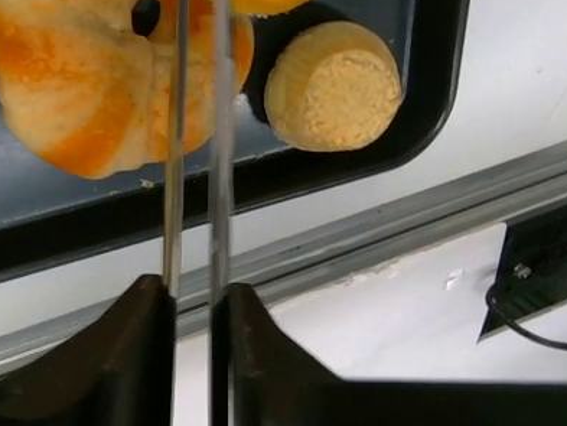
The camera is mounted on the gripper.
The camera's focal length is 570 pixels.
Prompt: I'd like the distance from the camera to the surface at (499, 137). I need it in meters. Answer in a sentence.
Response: Relative to the camera, the surface at (499, 137) sits at a depth of 0.385 meters.

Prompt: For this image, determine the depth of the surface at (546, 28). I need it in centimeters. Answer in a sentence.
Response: From the lens, the surface at (546, 28) is about 35.3 centimeters away.

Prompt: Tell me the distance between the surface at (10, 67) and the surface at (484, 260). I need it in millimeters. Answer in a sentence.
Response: In the real scene, the surface at (10, 67) and the surface at (484, 260) are separated by 351 millimeters, point to point.

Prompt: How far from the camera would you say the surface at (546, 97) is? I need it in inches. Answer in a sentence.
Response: The range from the camera to the surface at (546, 97) is 15.2 inches.

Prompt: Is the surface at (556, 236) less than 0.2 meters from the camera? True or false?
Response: false

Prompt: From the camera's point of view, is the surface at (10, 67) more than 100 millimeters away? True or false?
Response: true

